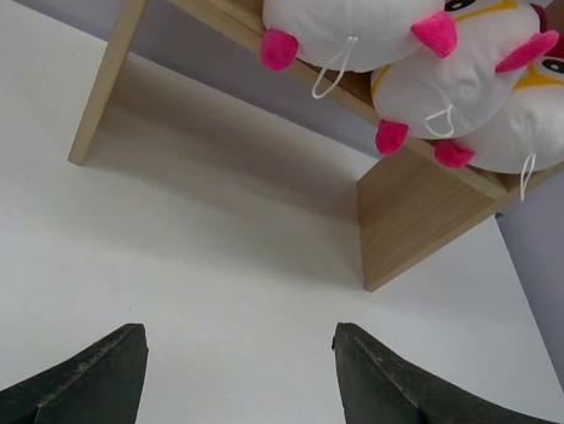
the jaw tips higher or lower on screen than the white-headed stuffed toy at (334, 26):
lower
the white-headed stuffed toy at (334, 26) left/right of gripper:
right
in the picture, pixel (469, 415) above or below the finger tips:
below
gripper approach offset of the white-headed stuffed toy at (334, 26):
9 in
